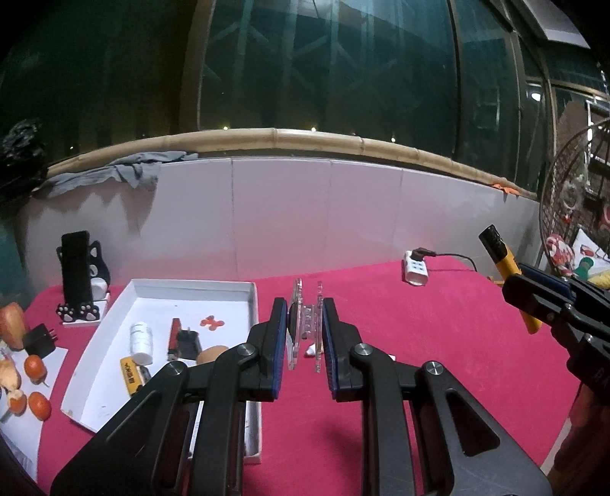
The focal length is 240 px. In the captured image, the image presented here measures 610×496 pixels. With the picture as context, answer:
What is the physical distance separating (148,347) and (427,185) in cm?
70.5

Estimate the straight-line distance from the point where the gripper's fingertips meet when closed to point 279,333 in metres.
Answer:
0.042

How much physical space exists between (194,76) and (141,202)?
30.3 centimetres

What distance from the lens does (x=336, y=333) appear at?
89mm

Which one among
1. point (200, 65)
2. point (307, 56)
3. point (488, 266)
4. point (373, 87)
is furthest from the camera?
point (488, 266)

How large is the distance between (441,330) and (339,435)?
270 millimetres

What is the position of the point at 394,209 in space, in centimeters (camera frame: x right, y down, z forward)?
(23.2, -10.1, 54.8)

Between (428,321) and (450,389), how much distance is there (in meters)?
0.393

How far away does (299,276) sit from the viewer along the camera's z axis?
0.515 metres

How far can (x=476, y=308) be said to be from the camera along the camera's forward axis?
402mm

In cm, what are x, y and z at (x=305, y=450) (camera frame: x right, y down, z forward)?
(0.4, 21.6, 18.4)

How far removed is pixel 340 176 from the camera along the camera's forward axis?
1.546ft

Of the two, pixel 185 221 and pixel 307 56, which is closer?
pixel 185 221

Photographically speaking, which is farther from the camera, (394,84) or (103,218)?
(394,84)

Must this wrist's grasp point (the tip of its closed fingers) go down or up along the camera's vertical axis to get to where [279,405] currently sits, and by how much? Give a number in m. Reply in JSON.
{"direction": "down", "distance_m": 0.154}

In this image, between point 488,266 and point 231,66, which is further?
point 488,266

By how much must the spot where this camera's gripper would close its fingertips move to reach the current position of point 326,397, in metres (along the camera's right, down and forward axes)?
(0.032, 0.151, 0.122)

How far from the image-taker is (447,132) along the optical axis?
0.672m

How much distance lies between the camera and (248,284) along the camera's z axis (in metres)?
0.412

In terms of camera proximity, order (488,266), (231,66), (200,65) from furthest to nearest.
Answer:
(488,266)
(231,66)
(200,65)

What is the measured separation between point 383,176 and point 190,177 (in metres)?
0.413

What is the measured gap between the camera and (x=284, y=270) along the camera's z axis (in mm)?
513

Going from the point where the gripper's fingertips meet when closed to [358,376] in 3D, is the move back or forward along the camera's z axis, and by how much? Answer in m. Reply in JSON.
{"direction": "back", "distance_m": 0.063}

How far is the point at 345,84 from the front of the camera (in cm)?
59.4

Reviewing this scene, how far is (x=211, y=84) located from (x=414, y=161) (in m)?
0.589

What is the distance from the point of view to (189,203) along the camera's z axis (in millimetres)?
395

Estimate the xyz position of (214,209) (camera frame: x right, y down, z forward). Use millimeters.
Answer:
(-163, -75, 416)
